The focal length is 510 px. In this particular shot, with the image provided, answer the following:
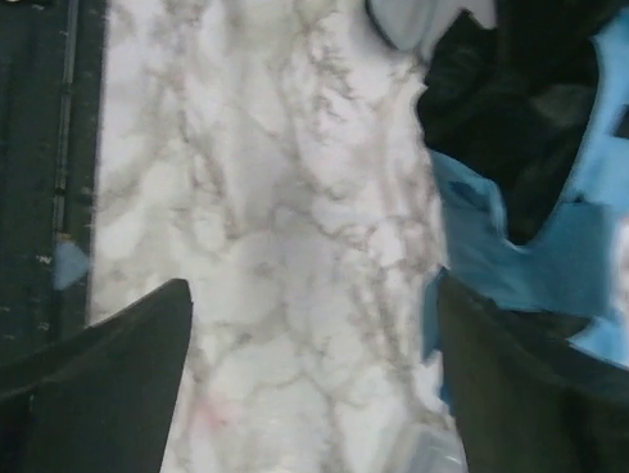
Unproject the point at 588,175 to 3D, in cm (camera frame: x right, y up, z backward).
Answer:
(7.4, 1.6, -13.2)

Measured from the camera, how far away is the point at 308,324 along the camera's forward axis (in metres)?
0.451

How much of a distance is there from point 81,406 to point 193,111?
1.327 ft

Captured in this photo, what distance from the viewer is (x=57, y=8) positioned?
445mm

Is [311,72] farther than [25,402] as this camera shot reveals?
Yes

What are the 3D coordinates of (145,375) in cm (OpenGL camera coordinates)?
(-3.7, -3.0, -11.2)

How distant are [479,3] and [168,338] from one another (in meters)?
0.551

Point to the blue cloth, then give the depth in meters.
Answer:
(538, 258), 0.148 meters

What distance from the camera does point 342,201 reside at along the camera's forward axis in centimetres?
47.6

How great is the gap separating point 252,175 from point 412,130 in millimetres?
170

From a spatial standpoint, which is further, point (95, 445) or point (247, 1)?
point (247, 1)

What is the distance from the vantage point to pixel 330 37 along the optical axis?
0.499 meters

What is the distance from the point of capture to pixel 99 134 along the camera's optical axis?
0.441 m

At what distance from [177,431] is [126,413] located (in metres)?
0.342

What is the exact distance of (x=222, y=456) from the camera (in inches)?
16.47

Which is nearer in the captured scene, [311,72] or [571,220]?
[571,220]

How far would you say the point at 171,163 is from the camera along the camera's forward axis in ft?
1.463

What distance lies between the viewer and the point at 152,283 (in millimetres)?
428
